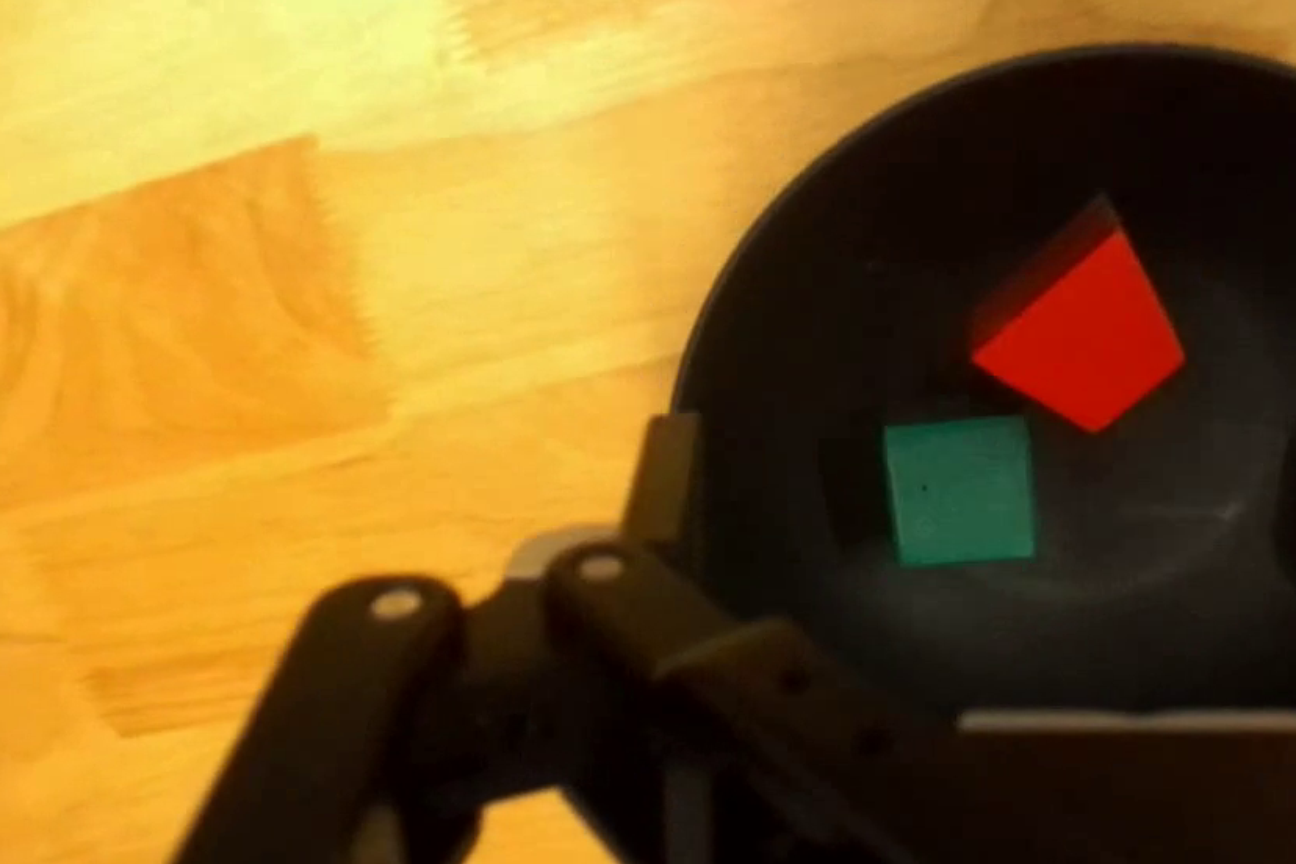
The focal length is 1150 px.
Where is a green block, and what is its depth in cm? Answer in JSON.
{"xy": [957, 464], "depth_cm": 27.1}
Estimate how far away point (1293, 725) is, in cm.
9.7
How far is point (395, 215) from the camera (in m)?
0.295
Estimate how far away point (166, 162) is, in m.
0.302
